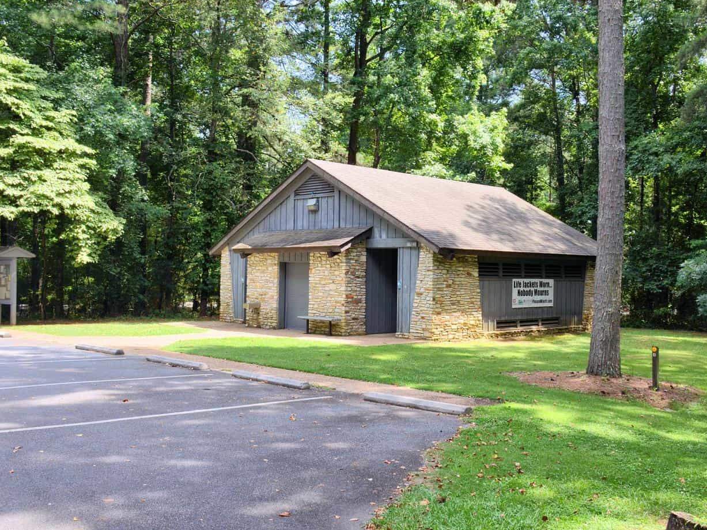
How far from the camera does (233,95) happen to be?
26.8m

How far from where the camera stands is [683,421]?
7798 mm

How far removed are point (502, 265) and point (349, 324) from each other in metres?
5.36

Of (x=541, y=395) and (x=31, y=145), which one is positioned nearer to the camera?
(x=541, y=395)

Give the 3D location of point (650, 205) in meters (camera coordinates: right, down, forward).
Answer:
(15.40, -3.06, 30.64)

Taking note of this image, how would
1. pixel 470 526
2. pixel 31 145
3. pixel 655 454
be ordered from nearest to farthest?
pixel 470 526
pixel 655 454
pixel 31 145

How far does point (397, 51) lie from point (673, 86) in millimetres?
13509

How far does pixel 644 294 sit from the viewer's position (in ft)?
93.5

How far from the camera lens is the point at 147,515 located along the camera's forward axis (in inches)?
177

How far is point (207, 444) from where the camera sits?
21.0ft

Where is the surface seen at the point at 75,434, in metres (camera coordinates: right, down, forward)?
(-3.08, 1.88, 6.73)

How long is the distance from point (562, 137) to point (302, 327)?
22.4m

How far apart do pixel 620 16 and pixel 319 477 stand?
30.9ft

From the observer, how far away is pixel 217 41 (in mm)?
25980

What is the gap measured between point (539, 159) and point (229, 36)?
763 inches

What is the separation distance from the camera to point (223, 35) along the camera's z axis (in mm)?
25878

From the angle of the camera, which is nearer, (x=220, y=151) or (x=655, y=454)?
(x=655, y=454)

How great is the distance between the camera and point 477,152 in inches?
1220

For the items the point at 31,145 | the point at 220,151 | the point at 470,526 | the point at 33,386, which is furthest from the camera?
the point at 220,151

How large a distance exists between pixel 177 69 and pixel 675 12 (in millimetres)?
23504

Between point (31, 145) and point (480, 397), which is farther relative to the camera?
point (31, 145)

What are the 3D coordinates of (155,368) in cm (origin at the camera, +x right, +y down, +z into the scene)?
(-387, 203, 1184)

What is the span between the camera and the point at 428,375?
10.9 metres
